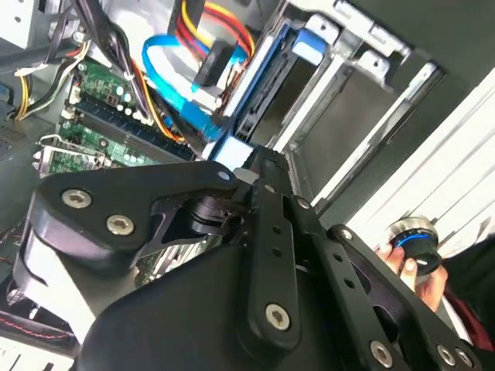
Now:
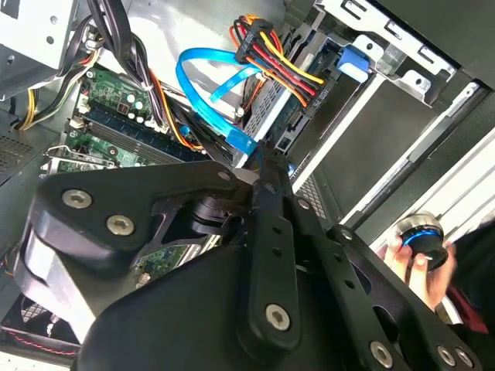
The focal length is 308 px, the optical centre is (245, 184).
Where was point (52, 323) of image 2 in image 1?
[36, 308]
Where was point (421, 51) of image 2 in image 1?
[372, 31]
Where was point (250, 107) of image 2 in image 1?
[227, 98]
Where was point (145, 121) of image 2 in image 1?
[132, 113]
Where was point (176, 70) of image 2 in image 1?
[142, 56]
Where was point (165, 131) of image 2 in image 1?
[150, 123]
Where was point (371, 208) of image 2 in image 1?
[335, 194]
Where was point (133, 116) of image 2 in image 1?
[122, 108]
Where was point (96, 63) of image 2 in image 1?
[87, 56]
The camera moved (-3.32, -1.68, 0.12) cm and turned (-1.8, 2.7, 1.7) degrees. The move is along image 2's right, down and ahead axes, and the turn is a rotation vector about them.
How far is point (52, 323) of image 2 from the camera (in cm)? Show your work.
Same point in image 1: (36, 308)
Lens distortion: small
Corrected for the turn = (36, 308) rotated by (1.8, -2.7, -1.7) degrees = (21, 307)
Disparity in x = 21 - 52 = -31 px
Pixels from centre = 21 - 245 = -224 px
Depth = (focal length * move right - pixels from centre * move ahead) / disparity = (308 * (-3.32) - (-224) * 0.12) / (-31) = (-1022.56 - (-26.88)) / (-31) = -995.68 / (-31) = 32.1 cm
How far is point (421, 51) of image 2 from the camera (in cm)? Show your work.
Same point in image 1: (372, 31)
Lens distortion: small
Corrected for the turn = (372, 31) rotated by (1.8, -2.7, -1.7) degrees = (353, 18)
Disparity in x = 353 - 421 = -68 px
Pixels from centre = 353 - 245 = 108 px
Depth = (focal length * move right - pixels from centre * move ahead) / disparity = (308 * (-3.32) - 108 * 0.12) / (-68) = (-1022.56 - 12.96) / (-68) = -1035.52 / (-68) = 15.2 cm
